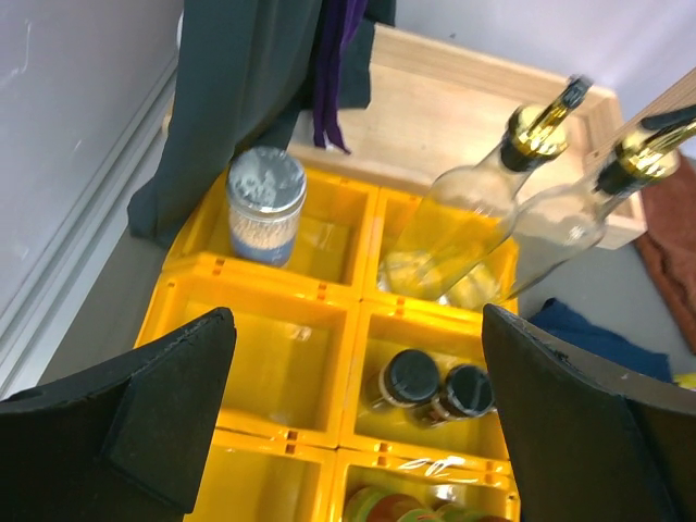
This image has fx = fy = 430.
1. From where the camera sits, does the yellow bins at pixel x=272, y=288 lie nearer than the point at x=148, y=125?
yep
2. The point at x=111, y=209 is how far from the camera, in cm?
About 45.7 cm from the camera.
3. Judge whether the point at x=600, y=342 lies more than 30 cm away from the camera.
yep
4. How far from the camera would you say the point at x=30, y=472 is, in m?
Roughly 0.060 m from the viewpoint.
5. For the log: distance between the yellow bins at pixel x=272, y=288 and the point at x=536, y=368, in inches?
The distance is about 10.9 in.
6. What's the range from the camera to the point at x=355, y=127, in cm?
Roughly 53.8 cm from the viewpoint.
